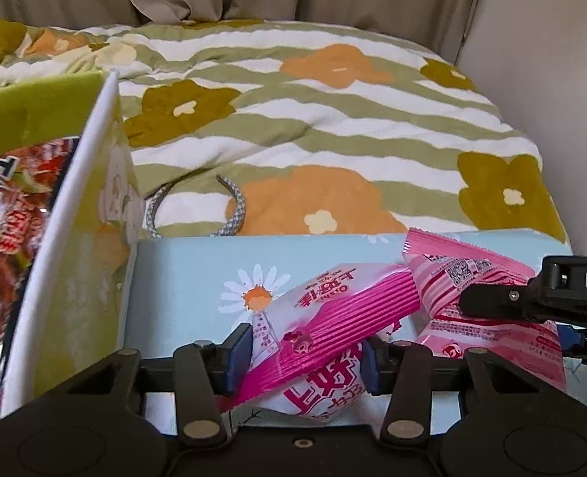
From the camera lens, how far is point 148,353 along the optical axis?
0.198 m

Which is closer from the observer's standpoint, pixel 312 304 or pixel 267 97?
pixel 312 304

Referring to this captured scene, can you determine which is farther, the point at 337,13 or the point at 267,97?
the point at 337,13

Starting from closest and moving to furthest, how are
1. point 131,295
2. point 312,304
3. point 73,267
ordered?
point 73,267, point 312,304, point 131,295

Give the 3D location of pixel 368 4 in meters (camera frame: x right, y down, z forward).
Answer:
(0.269, -0.874, 1.052)

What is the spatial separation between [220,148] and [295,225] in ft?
0.646

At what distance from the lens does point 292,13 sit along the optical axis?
1.089 m

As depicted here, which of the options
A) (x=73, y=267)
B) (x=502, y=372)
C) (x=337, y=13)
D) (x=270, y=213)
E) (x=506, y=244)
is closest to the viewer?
(x=502, y=372)

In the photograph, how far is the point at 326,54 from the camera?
2.719 ft

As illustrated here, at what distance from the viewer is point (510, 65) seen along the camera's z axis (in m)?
0.890

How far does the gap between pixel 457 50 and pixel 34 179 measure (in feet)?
4.877

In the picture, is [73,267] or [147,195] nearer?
[73,267]

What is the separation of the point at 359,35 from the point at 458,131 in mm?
493

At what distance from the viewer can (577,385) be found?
0.687 feet

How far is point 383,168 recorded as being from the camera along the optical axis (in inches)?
24.33

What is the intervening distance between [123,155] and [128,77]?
72.1 centimetres

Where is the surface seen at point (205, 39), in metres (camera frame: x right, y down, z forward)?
(-0.250, -0.560, 0.835)

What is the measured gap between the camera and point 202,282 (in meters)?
0.236

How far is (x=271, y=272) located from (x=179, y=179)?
370 millimetres

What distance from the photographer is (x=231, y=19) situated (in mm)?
1030

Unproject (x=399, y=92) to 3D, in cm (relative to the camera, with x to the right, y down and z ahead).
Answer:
(26.1, -36.9, 78.3)

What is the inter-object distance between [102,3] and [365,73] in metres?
1.009

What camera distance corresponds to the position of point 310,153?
62.1 centimetres
